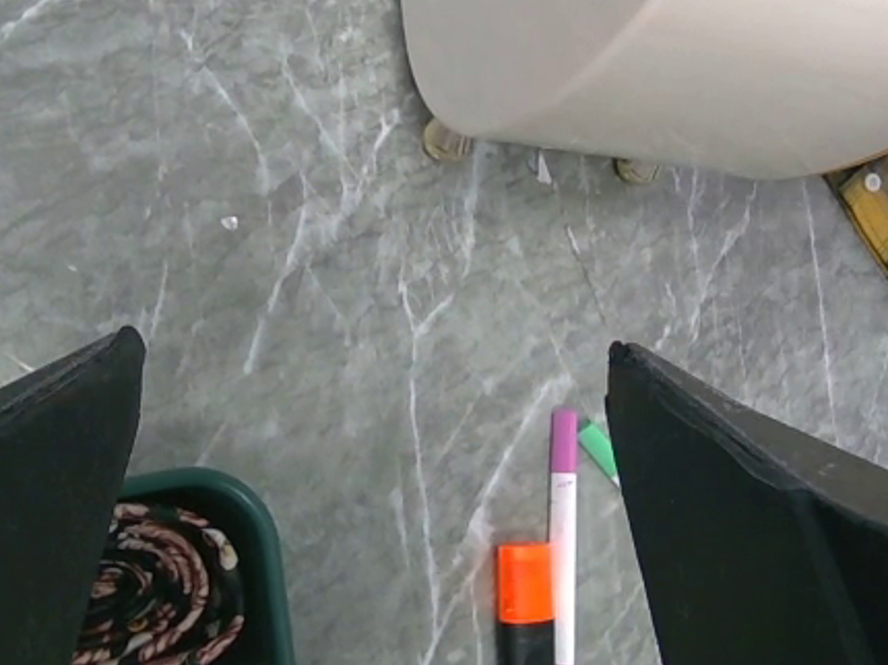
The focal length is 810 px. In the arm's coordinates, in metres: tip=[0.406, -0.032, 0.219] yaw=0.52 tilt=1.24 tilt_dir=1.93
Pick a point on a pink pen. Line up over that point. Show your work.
Pink pen: at (564, 420)
Spot straight below the gripper: (179, 446)
Error right in the picture: about 0.184 m
Error up in the picture: about 0.022 m
Picture right, in the arm's axes = (cos(yaw), sin(yaw)) = (cos(0.52), sin(0.52)) = (0.868, 0.497)
Picture up, in the arm's axes = (-sin(yaw), cos(yaw)) = (-0.497, 0.868)
Move = error right * picture right + error up * picture up = 0.184 * (0.868, 0.497) + 0.022 * (-0.497, 0.868) = (0.149, 0.111) m
New position = tip + move = (0.406, -0.032) + (0.149, 0.111) = (0.555, 0.079) m
Distance to move = sqrt(0.149^2 + 0.111^2) = 0.186 m
Lined up already (within 0.02 m)? 0.186 >= 0.02, so no
